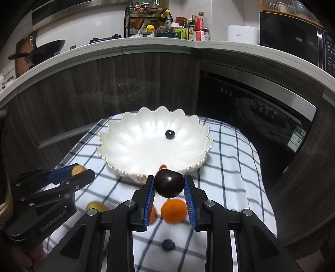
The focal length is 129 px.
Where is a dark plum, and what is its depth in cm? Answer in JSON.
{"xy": [169, 184], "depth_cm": 10.8}
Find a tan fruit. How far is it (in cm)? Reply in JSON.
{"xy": [78, 170], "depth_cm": 13.9}
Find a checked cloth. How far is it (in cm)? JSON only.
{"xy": [230, 163], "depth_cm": 31.2}
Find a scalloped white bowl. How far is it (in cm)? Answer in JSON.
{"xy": [117, 134], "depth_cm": 35.8}
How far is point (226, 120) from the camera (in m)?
0.573
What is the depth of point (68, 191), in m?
0.091
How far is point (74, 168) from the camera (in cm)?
14.0
